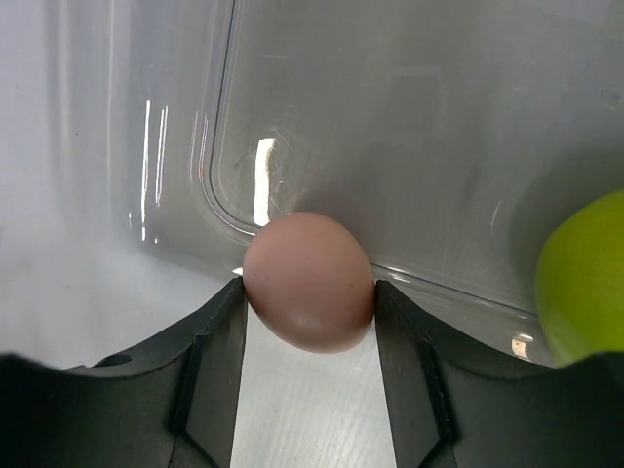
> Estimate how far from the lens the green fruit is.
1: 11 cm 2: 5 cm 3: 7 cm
1: 11 cm
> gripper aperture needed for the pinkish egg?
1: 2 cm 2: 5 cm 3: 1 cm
2: 5 cm
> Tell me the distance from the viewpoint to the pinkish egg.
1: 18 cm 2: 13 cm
2: 13 cm
